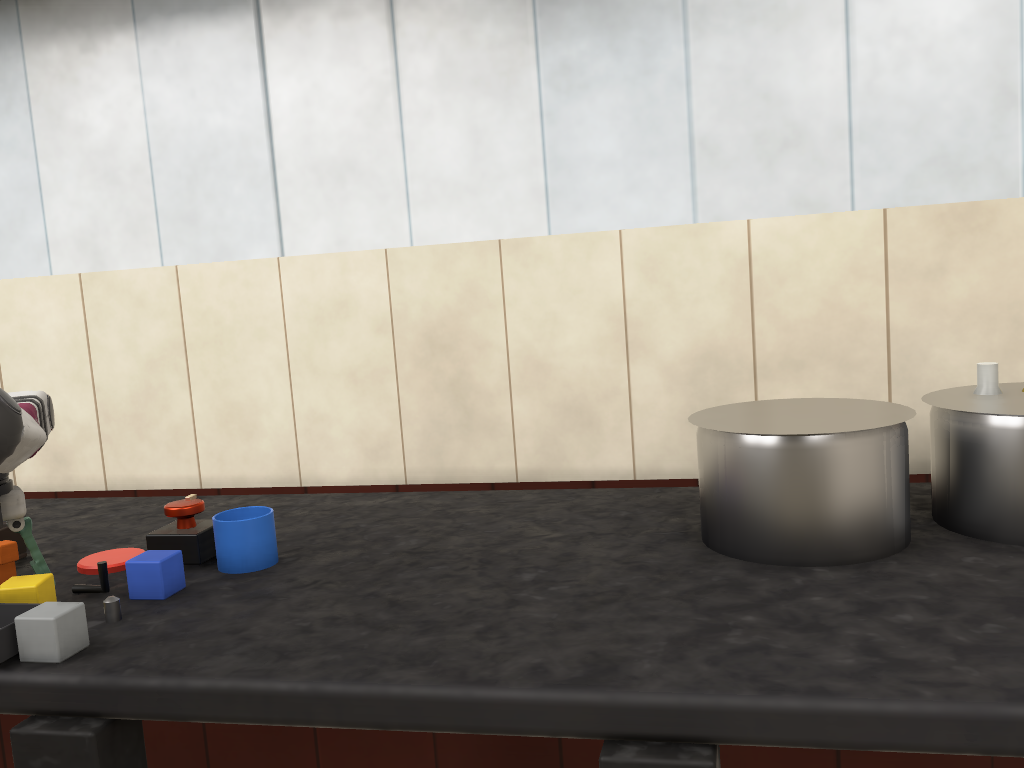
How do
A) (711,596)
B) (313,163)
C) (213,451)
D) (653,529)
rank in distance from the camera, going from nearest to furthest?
(711,596) → (653,529) → (213,451) → (313,163)

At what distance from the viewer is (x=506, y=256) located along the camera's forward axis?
1.62 meters

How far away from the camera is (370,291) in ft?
5.53

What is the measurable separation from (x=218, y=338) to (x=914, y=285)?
46.12 inches

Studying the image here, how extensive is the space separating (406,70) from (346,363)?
713mm

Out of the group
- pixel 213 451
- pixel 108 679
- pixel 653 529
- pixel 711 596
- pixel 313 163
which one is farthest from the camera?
pixel 313 163

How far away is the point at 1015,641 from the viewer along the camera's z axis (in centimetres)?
90.0

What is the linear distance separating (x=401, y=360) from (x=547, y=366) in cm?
25.6

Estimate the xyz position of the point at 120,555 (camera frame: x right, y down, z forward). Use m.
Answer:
(-0.552, 0.242, 1.383)

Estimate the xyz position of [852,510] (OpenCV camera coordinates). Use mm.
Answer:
(396, 147, 1140)

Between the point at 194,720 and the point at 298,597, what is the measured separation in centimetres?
23.2

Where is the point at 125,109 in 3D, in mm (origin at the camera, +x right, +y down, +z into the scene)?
(-872, -620, 2214)

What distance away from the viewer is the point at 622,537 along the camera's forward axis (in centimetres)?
132.8

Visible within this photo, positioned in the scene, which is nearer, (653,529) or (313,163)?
(653,529)

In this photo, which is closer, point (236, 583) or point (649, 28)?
point (236, 583)

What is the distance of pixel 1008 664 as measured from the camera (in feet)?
2.80

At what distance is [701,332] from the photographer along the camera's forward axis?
156.6cm

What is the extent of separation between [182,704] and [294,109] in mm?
1483

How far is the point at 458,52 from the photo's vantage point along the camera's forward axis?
2.02 metres

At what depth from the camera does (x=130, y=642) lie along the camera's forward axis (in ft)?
3.50

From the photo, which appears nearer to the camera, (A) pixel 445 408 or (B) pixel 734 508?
(B) pixel 734 508

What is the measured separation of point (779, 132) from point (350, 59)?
90.2 cm

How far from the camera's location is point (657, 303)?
62.03 inches
